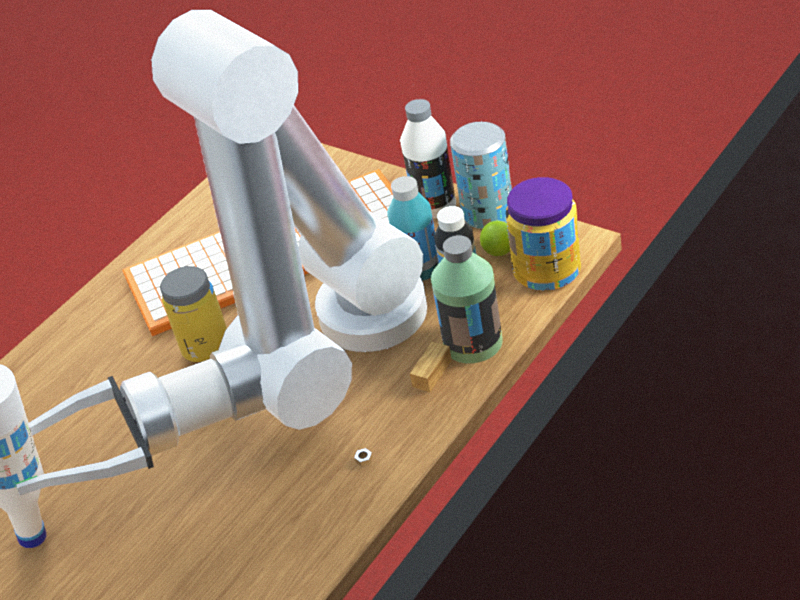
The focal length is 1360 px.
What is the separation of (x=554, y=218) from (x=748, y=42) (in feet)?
7.07

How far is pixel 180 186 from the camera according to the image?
133.50 inches

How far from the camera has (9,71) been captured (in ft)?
12.91

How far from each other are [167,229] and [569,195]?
21.98 inches

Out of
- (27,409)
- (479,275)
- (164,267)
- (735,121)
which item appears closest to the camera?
(479,275)

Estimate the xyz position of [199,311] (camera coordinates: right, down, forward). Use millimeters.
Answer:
(-226, 13, 1537)

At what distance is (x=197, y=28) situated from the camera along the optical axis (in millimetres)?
1283

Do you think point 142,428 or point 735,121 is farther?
point 735,121

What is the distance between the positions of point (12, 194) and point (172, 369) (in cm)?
204.8

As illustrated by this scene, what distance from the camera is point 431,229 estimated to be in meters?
1.60

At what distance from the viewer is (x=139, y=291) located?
168.4cm

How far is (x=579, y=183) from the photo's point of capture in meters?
3.16

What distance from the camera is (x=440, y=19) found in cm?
378.3

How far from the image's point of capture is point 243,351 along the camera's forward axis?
4.610 ft

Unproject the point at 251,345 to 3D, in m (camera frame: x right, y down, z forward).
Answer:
(-0.153, 0.047, 1.402)

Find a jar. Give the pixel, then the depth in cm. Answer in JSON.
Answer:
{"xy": [193, 312], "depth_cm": 153.4}

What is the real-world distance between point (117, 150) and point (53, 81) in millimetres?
452

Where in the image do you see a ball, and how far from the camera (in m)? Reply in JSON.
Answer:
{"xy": [495, 238], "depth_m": 1.622}

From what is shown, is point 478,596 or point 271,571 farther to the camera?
point 271,571
